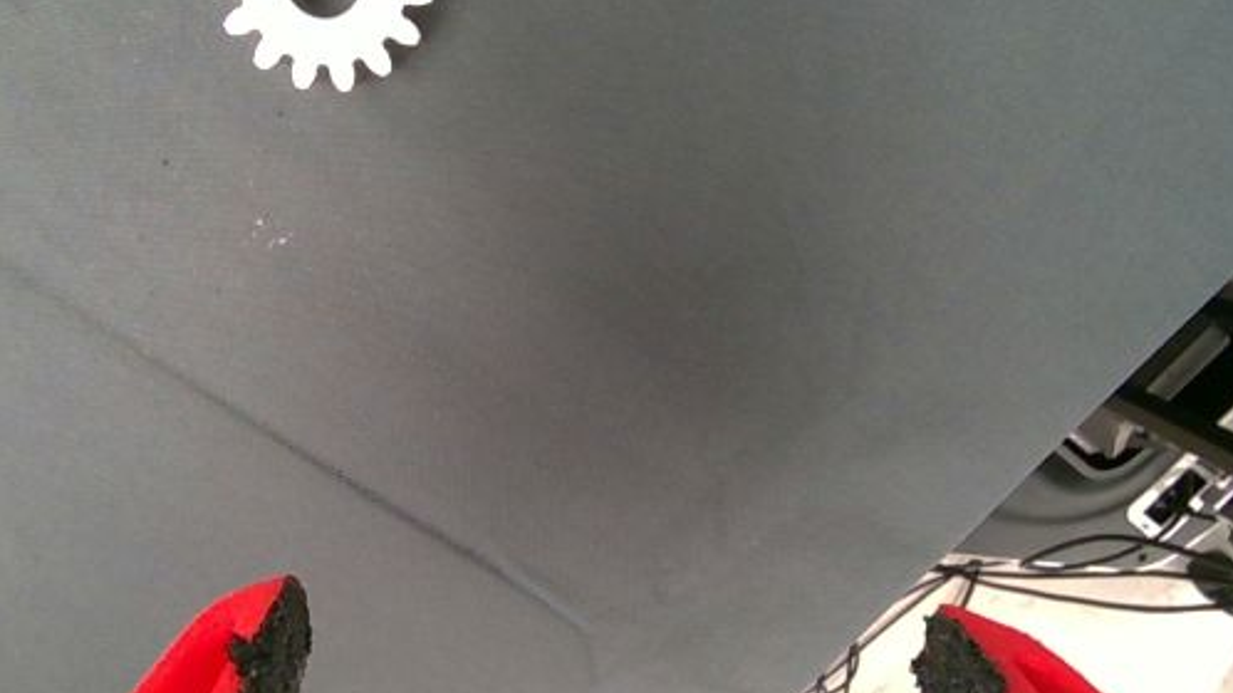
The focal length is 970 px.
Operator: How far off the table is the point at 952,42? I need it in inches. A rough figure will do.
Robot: 0 inches.
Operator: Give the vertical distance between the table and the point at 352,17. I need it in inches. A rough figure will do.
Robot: 1 inch.
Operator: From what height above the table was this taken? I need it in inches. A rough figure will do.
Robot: 9 inches.
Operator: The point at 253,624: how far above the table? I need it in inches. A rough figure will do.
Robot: 6 inches.
